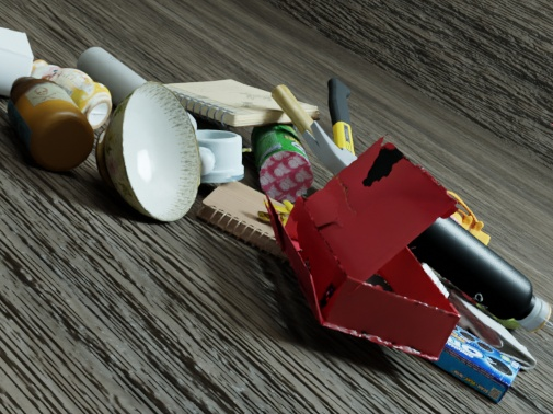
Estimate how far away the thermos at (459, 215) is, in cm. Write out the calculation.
Opposite edges: (325, 168), (489, 244)
Physical size across the view ≈ 25.4 cm
Apparent size = √((489 − 325)² + (244 − 168)²) = 181 px
Focal length ≈ 1000 px
Distance from the camera = focal length × physical size / apparent size = 1000 × 25.4 / 181 = 140.3 cm
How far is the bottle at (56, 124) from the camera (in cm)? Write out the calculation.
Opposite edges: (21, 77), (76, 167)
Physical size across the view ≈ 11.3 cm
Apparent size = √((76 − 21)² + (167 − 77)²) = 105 px
Distance from the camera = focal length × physical size / apparent size = 1000 × 11.3 / 105 = 107.6 cm
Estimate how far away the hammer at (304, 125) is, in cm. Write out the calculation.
Opposite edges: (273, 87), (409, 241)
Physical size across the view ≈ 27.6 cm
Apparent size = √((409 − 273)² + (241 − 87)²) = 205 px
Distance from the camera = focal length × physical size / apparent size = 1000 × 27.6 / 205 = 134.6 cm
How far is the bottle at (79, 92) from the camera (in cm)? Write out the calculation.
Opposite edges: (34, 61), (105, 123)
Physical size across the view ≈ 11.4 cm
Apparent size = √((105 − 34)² + (123 − 61)²) = 94 px
Distance from the camera = focal length × physical size / apparent size = 1000 × 11.4 / 94 = 121.3 cm
